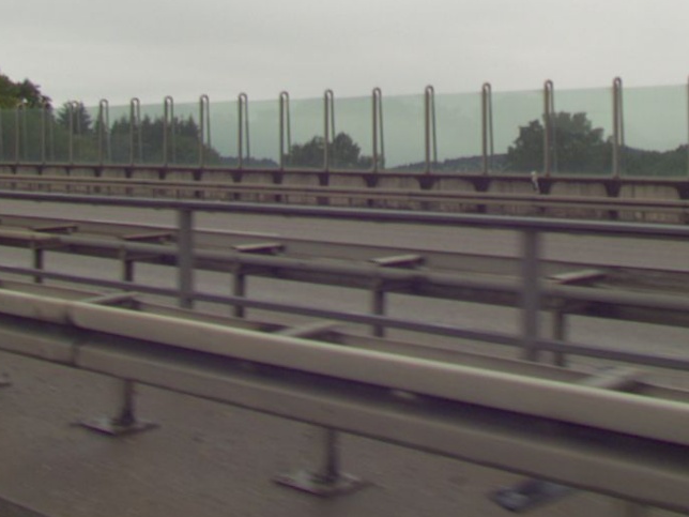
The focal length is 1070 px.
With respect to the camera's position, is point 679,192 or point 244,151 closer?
point 679,192

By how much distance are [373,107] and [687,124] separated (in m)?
9.86

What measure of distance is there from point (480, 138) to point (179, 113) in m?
13.5

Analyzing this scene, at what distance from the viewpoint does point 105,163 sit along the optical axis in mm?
41057

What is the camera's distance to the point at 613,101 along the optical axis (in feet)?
87.4

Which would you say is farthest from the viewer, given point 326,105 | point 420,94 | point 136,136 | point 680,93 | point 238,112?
point 136,136

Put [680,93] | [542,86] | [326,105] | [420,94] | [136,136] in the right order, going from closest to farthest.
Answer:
[680,93] → [542,86] → [420,94] → [326,105] → [136,136]

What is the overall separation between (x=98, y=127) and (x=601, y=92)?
21572 mm

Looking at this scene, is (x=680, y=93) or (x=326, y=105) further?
(x=326, y=105)

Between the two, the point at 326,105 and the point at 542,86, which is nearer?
the point at 542,86

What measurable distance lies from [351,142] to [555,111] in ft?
24.5

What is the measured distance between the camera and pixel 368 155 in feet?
106

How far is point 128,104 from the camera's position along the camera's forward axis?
39.8 meters

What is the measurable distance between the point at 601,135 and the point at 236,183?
13561 millimetres

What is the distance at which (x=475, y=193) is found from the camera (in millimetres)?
29552

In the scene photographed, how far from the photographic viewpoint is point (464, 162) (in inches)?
1180

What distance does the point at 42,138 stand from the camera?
44.0 metres

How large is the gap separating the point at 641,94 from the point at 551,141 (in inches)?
114

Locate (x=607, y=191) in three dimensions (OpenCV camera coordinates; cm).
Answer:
(659, -166, 2677)

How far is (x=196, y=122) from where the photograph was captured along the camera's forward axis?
1477 inches

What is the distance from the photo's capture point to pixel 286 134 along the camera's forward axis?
34.8 meters

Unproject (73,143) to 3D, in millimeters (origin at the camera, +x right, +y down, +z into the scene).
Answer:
(-10857, -4469, 42579)

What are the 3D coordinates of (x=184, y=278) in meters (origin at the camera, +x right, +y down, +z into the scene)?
(-1.82, 0.21, 12.32)
